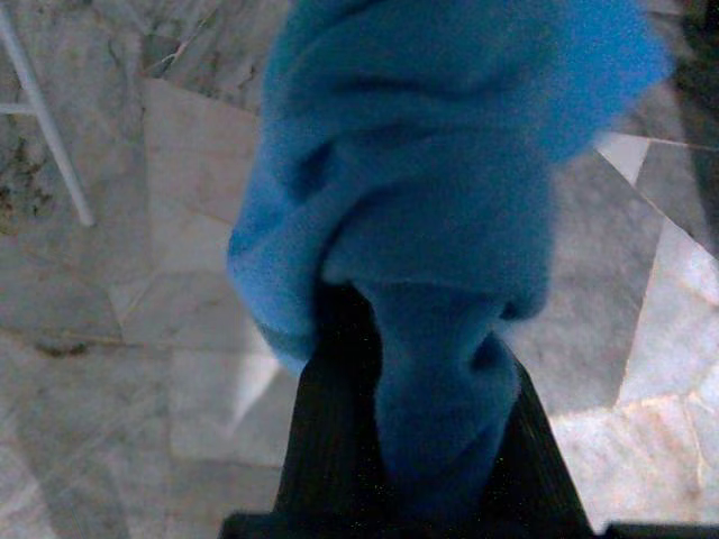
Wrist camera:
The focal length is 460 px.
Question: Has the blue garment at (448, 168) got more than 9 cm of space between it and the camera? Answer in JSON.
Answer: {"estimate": false}

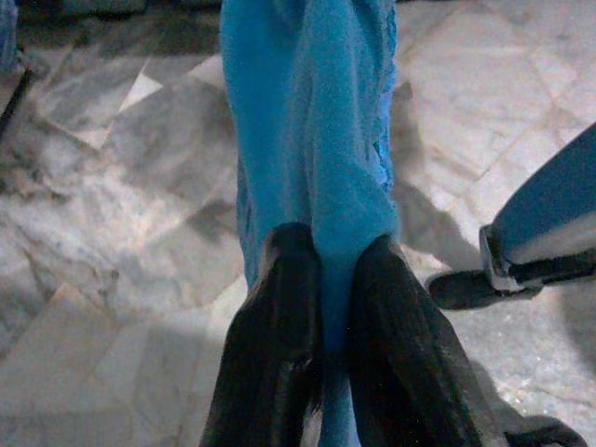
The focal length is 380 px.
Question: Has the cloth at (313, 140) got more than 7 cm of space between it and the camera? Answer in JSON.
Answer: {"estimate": true}

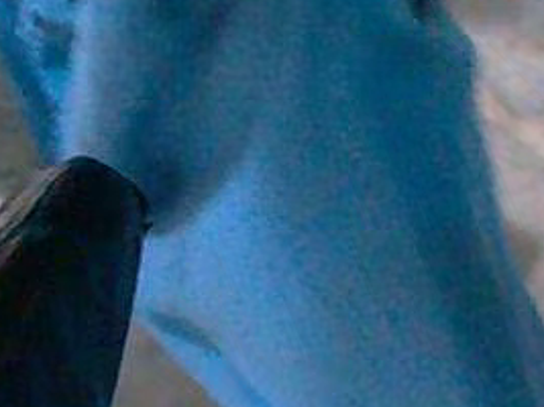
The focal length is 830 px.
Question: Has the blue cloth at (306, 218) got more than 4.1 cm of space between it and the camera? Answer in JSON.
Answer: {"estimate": true}

